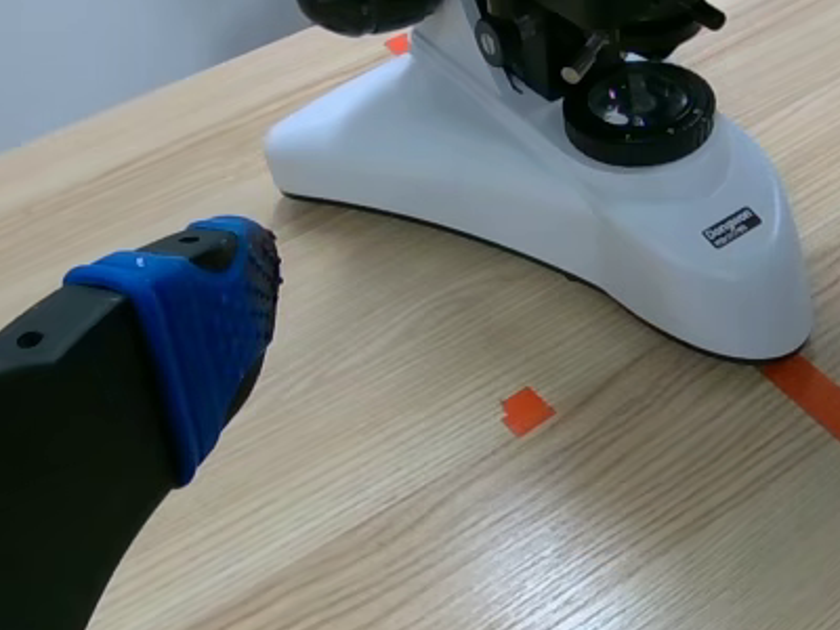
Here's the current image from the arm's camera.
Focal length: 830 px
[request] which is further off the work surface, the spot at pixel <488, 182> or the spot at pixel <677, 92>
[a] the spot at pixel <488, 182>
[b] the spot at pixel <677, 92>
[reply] [b] the spot at pixel <677, 92>
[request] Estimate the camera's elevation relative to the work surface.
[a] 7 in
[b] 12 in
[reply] [b] 12 in
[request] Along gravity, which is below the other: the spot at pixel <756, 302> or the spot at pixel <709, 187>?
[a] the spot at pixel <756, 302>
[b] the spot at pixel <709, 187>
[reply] [a] the spot at pixel <756, 302>
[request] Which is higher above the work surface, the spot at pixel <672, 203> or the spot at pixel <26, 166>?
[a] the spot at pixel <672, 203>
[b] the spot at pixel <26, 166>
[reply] [a] the spot at pixel <672, 203>
